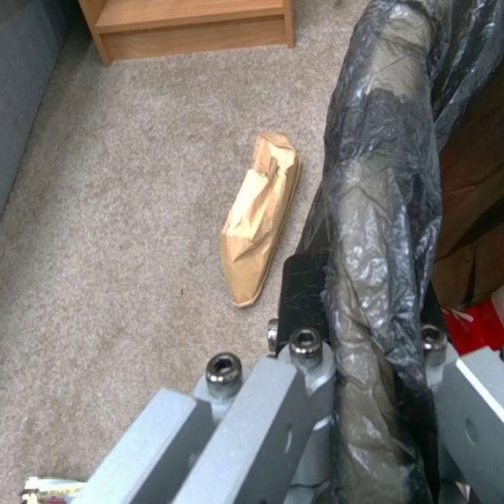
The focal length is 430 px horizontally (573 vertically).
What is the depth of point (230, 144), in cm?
70.6
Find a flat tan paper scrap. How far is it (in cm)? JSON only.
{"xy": [260, 217], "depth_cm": 54.5}
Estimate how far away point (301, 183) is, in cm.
65.4
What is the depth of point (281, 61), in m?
0.807
